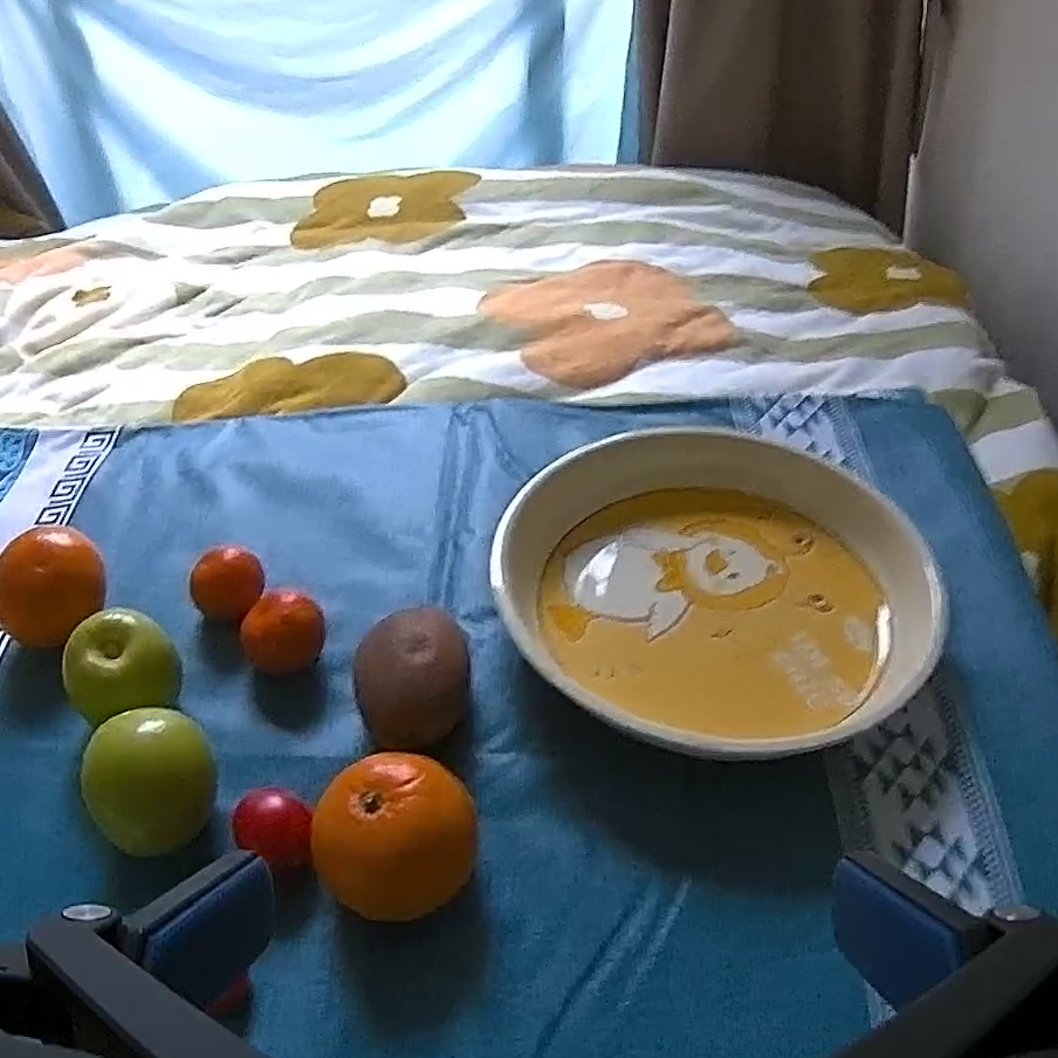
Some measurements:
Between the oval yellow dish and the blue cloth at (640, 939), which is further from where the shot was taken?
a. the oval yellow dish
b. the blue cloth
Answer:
a
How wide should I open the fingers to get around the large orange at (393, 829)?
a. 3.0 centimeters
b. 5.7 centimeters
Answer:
b
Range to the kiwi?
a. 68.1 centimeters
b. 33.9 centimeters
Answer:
b
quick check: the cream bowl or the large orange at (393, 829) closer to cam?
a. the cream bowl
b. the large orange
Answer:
b
